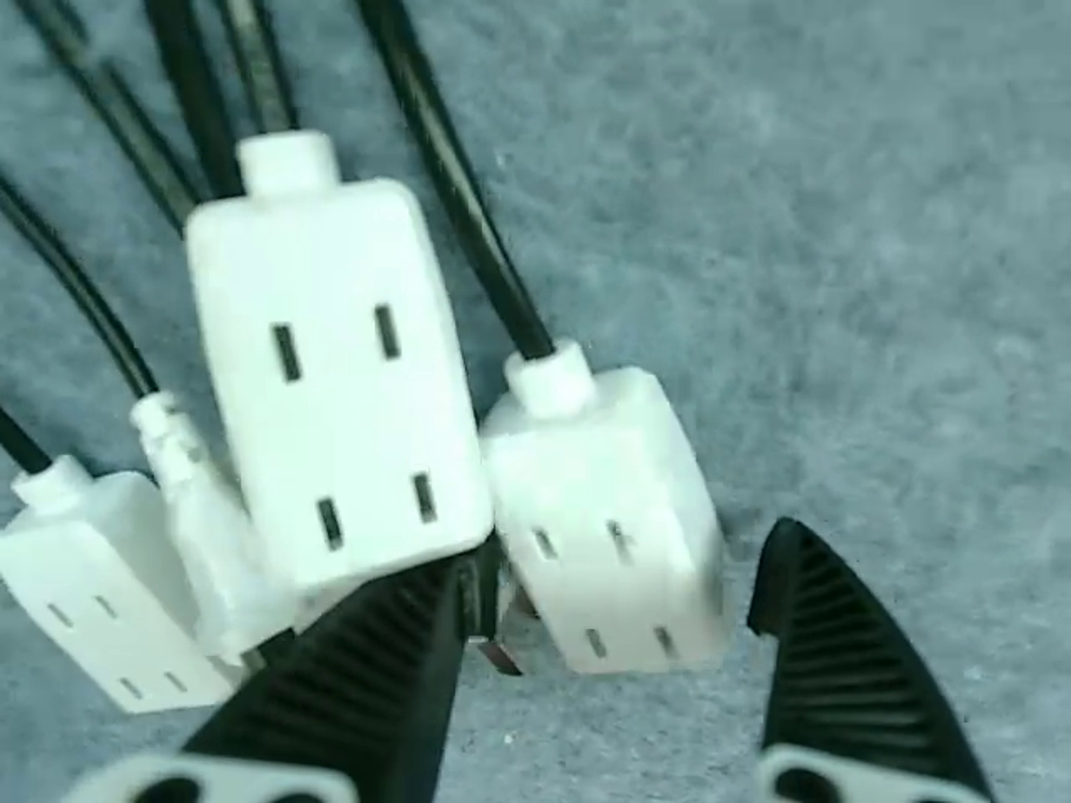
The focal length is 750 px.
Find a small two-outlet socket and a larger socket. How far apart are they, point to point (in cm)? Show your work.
Small two-outlet socket: pixel (611, 501), depth: about 10.8 cm
Larger socket: pixel (333, 393), depth: about 9.6 cm
Gap in the image plane: about 3.9 cm
Depth gap = 10.8 - 9.6 = 1.2 cm
Distance = sqrt(gap in the image plane^2 + depth gap^2) = sqrt(3.9^2 + 1.2^2) = 4.1 cm
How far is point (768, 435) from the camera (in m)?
0.123
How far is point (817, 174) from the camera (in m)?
0.101
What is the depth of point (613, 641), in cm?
12.1
